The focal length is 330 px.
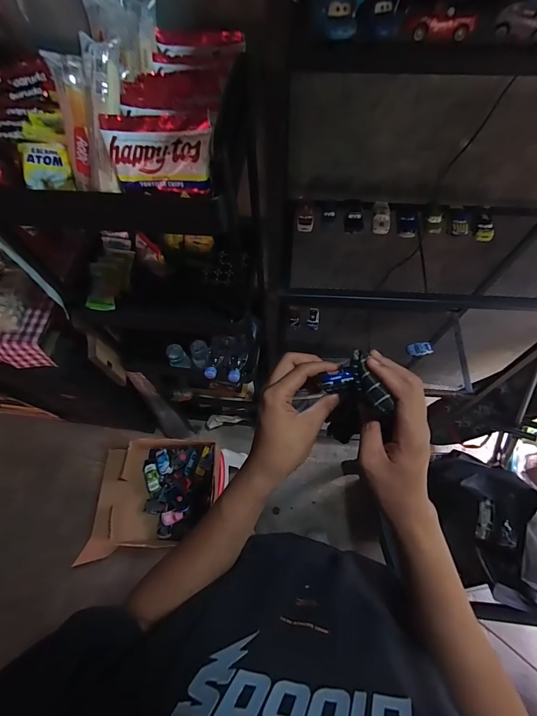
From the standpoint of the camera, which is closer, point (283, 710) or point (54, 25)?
point (283, 710)

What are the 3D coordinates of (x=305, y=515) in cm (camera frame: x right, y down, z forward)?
(14.9, 62.6, 130.6)

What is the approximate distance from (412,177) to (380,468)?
0.610m

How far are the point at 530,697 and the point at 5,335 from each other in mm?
1766

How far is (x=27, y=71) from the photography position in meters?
0.483

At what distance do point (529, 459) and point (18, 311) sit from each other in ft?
5.642

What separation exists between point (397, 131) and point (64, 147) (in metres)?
0.542

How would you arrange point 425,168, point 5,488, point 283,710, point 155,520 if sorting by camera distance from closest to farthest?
point 283,710
point 425,168
point 155,520
point 5,488

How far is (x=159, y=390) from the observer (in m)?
1.120

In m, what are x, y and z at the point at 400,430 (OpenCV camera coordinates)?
(0.117, 0.065, 0.292)

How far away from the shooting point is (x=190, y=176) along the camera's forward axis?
40.8 cm

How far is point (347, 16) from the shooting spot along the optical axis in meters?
0.291

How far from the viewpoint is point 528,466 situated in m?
1.268

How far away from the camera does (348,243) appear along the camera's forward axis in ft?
2.637

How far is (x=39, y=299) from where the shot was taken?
0.732 meters

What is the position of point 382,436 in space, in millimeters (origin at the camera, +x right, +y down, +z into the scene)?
(109, 75, 314)

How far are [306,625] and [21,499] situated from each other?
1776 millimetres

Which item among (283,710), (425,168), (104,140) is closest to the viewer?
(283,710)

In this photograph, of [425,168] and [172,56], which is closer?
[172,56]

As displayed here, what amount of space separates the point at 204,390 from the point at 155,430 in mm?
431

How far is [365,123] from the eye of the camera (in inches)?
23.07

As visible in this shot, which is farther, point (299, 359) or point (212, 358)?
point (212, 358)

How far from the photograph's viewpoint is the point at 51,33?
1.590 feet
